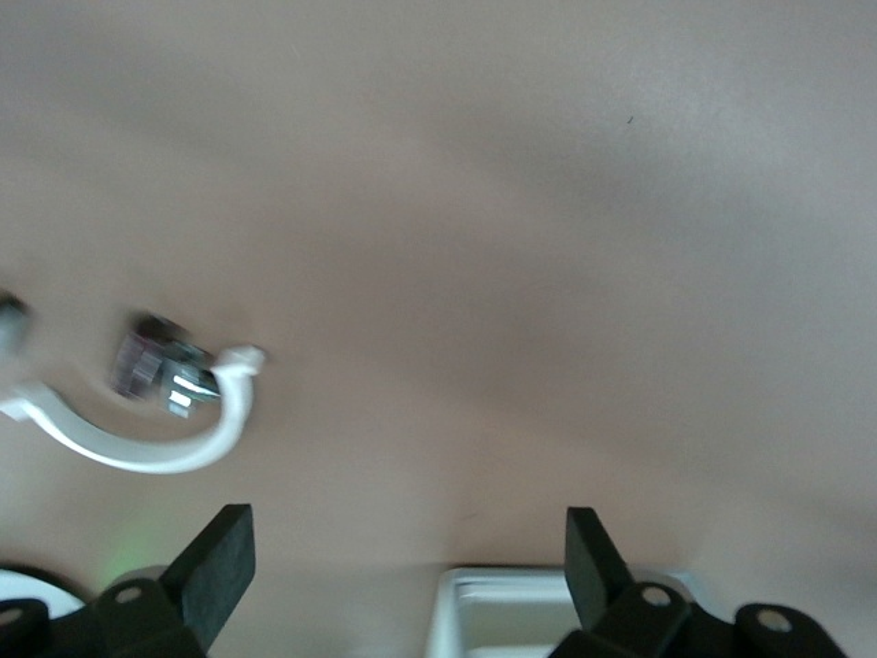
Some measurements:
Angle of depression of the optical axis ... 58°
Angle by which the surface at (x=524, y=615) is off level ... 83°
